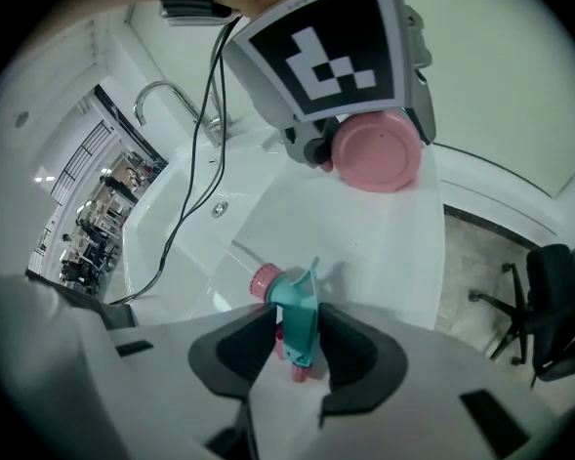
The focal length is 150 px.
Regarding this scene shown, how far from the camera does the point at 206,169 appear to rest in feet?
1.617

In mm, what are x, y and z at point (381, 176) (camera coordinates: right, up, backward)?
(96, 56, -130)

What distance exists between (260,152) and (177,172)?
0.483 m

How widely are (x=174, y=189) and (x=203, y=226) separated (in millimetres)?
286

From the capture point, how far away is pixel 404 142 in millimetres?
94

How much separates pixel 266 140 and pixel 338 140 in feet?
0.904

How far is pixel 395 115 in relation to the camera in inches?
3.31

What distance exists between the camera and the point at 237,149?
380mm

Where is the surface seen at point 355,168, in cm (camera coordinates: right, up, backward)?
(7.0, 6.4, -13.6)

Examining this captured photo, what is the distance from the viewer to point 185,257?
422 mm

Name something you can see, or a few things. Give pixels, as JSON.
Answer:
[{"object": "black cable", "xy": [201, 168]}, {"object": "pink collar", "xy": [266, 281]}]

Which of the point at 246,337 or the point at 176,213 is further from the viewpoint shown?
the point at 176,213

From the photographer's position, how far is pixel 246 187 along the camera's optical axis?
404 millimetres

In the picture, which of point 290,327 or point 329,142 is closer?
point 290,327

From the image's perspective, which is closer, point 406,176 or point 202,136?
point 406,176

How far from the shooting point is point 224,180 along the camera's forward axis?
0.448 m

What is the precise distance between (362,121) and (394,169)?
57 millimetres

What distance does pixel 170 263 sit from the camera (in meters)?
0.426
